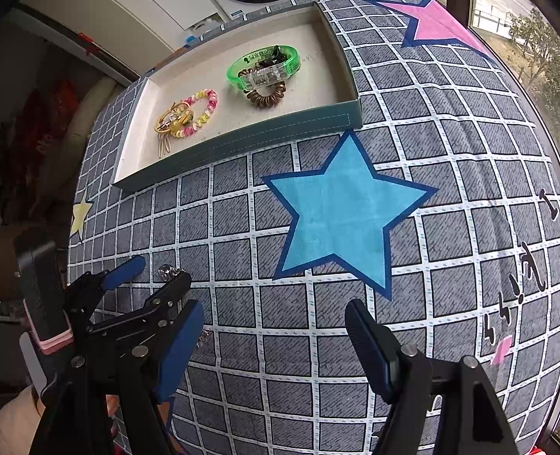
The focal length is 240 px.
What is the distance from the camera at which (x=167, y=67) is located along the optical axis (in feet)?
0.916

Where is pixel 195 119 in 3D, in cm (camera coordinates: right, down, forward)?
(-9.9, -12.9, 24.5)

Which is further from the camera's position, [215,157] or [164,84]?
[164,84]

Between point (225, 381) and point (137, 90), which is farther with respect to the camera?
point (137, 90)

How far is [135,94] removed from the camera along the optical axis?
0.352m

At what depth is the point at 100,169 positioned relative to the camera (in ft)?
1.107

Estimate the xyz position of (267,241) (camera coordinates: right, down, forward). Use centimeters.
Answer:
(-0.9, 1.1, 18.5)

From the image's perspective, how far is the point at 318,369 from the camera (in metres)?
0.149

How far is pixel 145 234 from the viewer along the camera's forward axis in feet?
0.791

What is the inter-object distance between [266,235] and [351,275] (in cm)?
7.2

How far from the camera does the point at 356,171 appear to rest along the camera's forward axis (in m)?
0.171

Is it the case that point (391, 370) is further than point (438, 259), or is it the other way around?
point (438, 259)

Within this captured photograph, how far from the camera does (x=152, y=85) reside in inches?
11.75

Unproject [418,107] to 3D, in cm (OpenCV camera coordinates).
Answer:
(12.0, -10.6, 15.9)

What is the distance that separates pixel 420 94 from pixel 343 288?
7.23 inches

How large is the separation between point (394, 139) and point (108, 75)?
1.459 meters

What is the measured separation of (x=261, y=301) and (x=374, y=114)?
0.599 ft

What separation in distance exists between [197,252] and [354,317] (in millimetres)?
157

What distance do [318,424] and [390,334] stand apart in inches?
5.03

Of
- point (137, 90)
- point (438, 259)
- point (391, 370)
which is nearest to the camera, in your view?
point (391, 370)

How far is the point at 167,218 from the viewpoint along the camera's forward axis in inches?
9.13

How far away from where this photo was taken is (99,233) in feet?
0.956

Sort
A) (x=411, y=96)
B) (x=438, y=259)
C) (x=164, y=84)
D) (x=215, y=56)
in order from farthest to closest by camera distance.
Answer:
(x=164, y=84)
(x=215, y=56)
(x=411, y=96)
(x=438, y=259)
